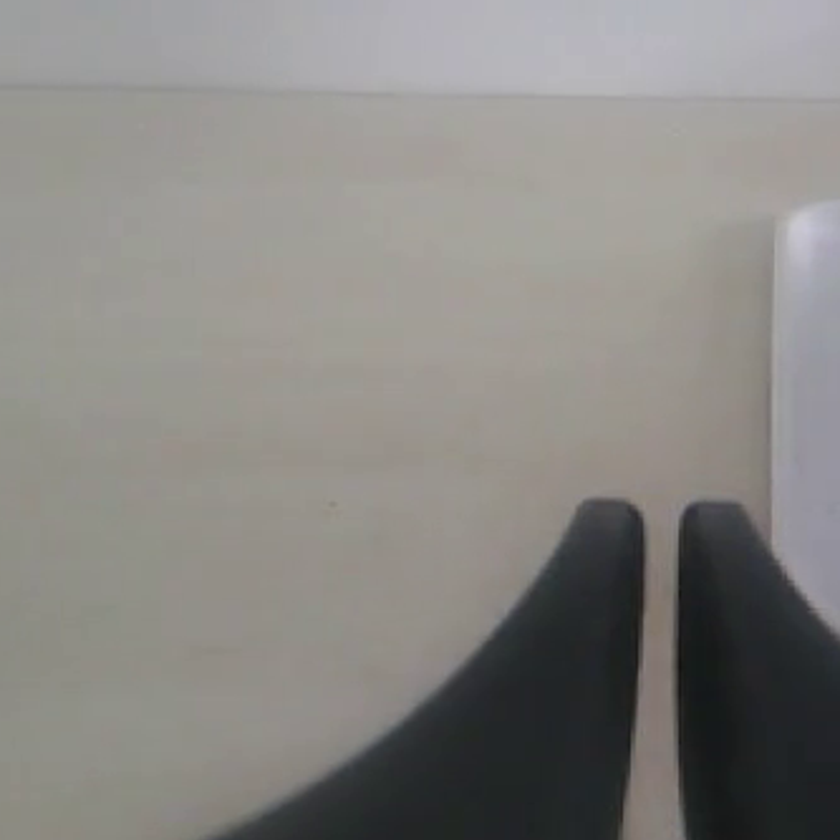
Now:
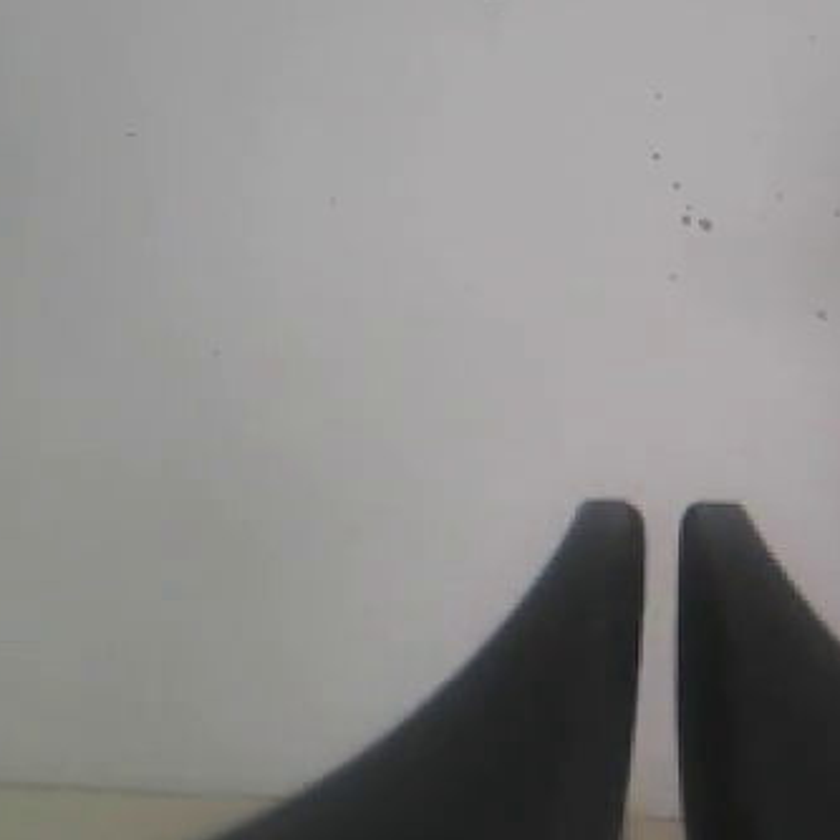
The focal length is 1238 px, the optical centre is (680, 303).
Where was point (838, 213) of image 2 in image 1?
out of view
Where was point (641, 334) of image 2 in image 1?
out of view
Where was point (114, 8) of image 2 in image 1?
out of view
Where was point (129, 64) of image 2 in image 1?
out of view
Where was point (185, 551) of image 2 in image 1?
out of view
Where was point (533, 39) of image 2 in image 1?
out of view
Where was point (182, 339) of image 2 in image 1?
out of view
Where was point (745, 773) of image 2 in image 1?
on the gripper
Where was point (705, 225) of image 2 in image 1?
out of view
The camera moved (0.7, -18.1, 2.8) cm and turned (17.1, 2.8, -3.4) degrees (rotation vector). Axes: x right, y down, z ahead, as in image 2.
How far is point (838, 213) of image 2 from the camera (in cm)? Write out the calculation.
In image 1: out of view, so can't triangulate
Estimated depth: about 54.8 cm
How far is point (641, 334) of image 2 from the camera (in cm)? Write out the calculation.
In image 1: out of view, so can't triangulate
Estimated depth: about 55.8 cm
